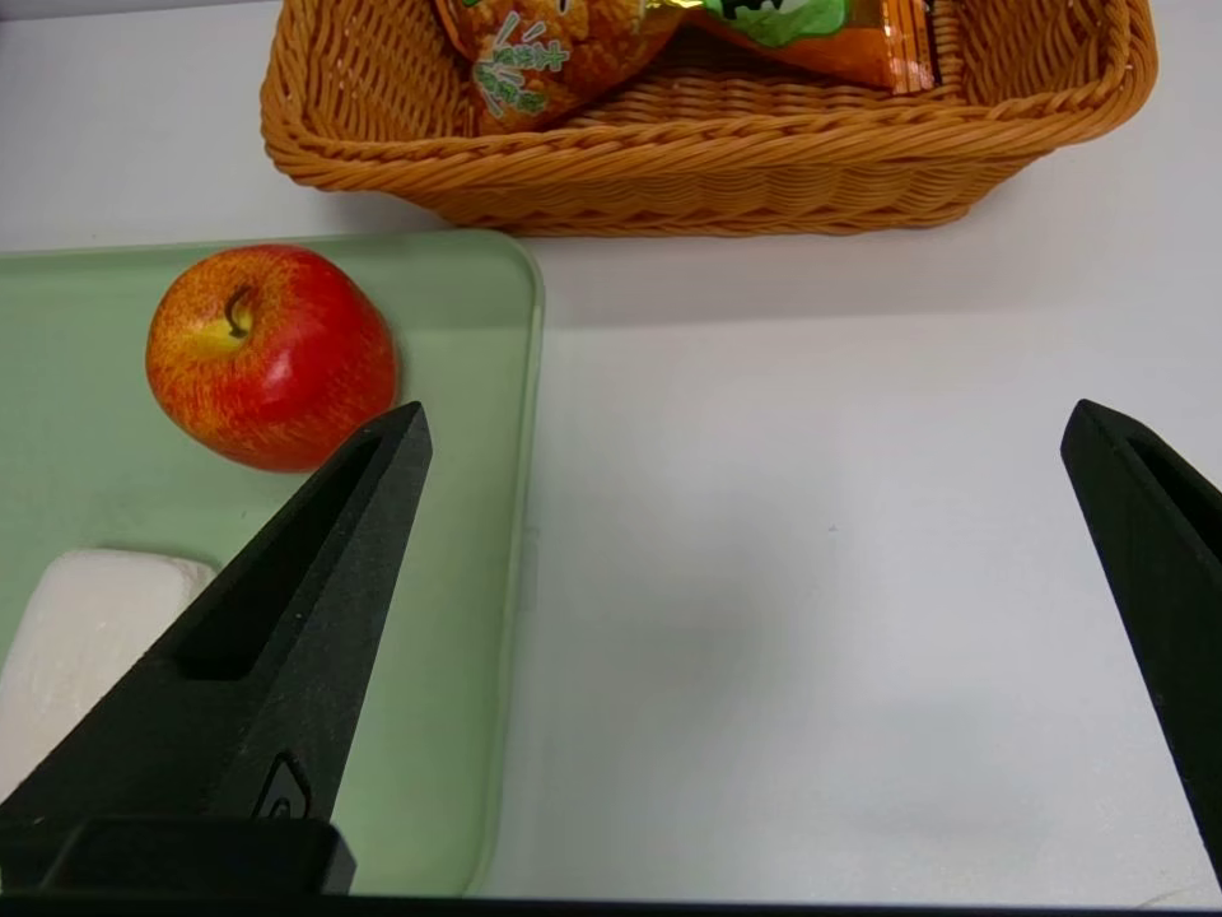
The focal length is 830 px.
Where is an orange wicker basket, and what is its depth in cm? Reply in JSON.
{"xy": [731, 148], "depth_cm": 25.3}
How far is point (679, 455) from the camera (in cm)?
31.1
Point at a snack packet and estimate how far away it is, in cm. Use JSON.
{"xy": [555, 49], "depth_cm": 31.5}
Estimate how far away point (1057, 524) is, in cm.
28.7
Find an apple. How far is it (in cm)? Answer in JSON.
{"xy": [273, 358], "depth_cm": 26.5}
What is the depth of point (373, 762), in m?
0.281
